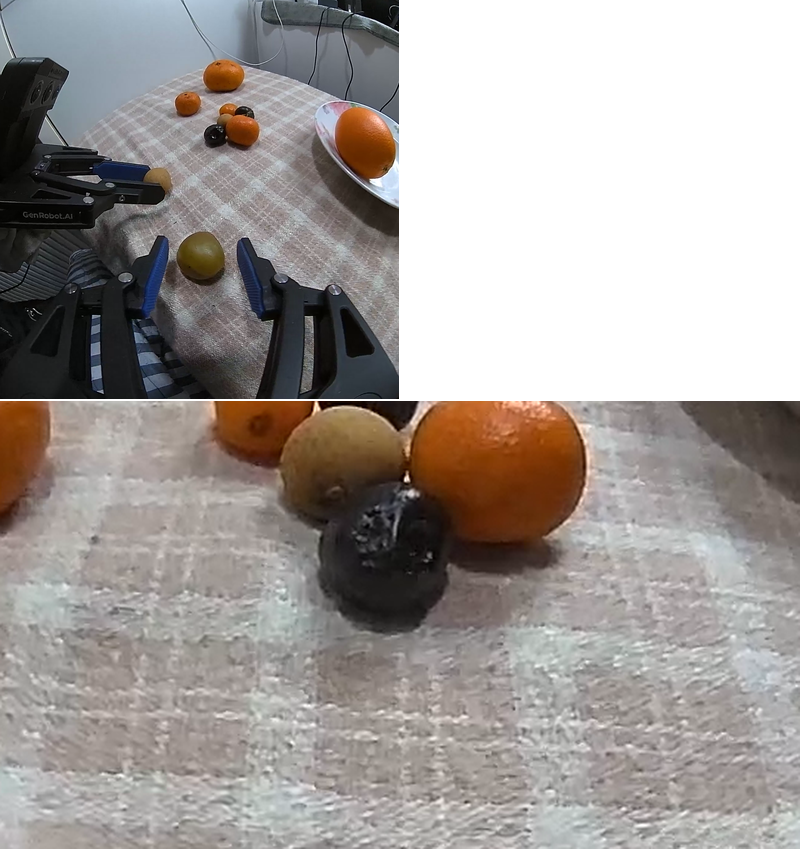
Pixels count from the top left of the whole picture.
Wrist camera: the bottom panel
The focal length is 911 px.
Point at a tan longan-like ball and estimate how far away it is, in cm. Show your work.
Location: (343, 465)
Endpoints: (280, 487), (392, 424)
Apparent size = sqrt((392 - 280)^2 + (487 - 424)^2) = 129 px
True size: about 2.7 cm
Distance from the camera = focal length * true size / apparent size = 911 * 2.7 / 129 = 19.1 cm
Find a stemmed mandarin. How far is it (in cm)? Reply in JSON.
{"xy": [497, 465], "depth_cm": 17.1}
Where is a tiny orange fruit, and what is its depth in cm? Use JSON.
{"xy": [262, 402], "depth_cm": 18.5}
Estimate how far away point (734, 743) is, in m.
0.176
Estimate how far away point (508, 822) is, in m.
0.154
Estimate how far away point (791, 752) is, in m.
0.178
